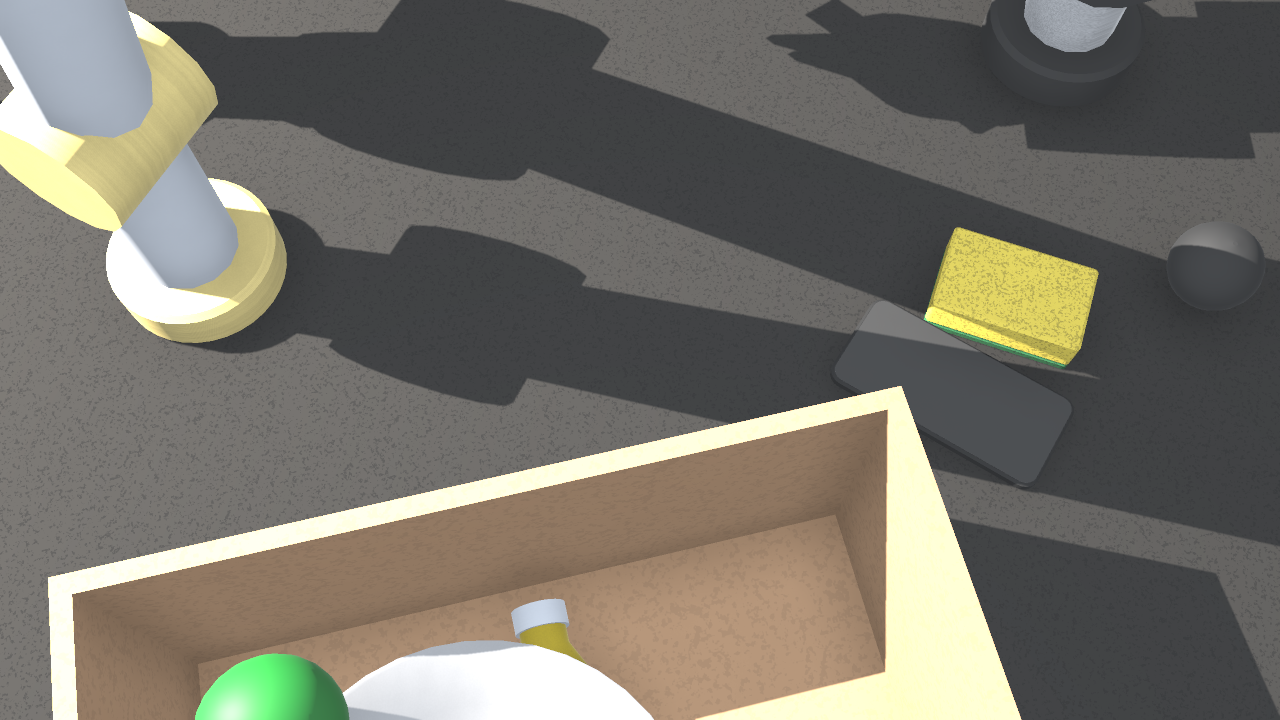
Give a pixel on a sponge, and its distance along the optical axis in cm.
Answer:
[1012,298], 75.0 cm

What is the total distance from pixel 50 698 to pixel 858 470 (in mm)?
471

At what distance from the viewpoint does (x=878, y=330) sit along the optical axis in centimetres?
76.6

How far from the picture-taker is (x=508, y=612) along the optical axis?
27.40 inches

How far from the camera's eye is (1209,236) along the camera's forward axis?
744 mm

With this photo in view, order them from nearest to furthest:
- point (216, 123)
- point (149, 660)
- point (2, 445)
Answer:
point (149, 660) < point (2, 445) < point (216, 123)

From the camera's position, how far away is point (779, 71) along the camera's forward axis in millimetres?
861

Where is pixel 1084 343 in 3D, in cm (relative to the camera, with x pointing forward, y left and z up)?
(77.1, -28.6, 1.1)

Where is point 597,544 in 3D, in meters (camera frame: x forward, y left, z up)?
(0.658, 0.023, -0.101)

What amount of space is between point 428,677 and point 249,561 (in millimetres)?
110

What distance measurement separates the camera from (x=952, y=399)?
74.6 centimetres

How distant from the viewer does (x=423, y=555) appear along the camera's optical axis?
602 mm

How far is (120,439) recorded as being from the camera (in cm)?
74.3

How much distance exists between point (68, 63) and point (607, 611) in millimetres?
399

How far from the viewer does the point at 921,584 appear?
0.576m

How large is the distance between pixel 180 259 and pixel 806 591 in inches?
16.57

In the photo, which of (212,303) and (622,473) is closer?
(622,473)

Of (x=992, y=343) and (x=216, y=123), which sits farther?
(x=216, y=123)
